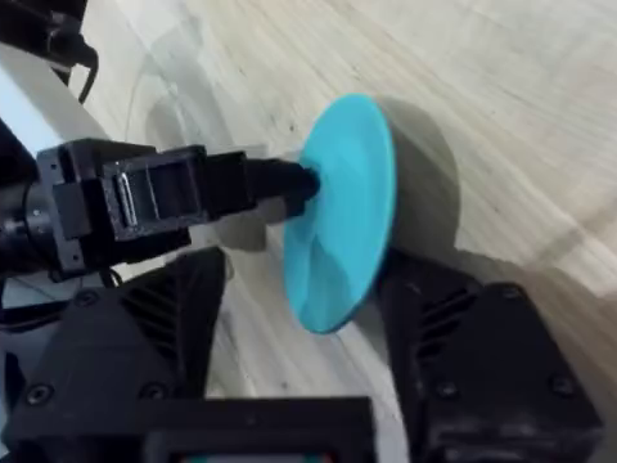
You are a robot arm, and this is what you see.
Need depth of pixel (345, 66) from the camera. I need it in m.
0.249

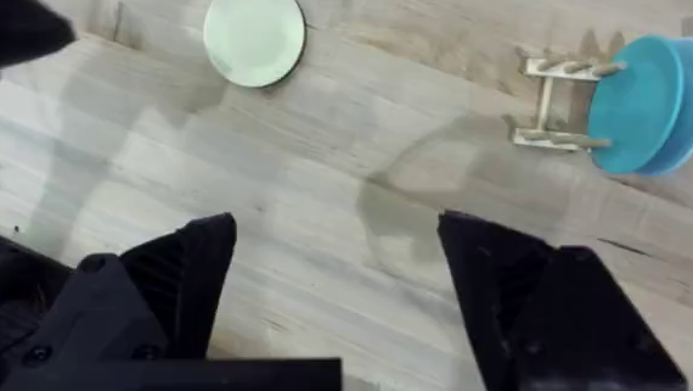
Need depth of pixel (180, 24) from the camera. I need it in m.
0.501

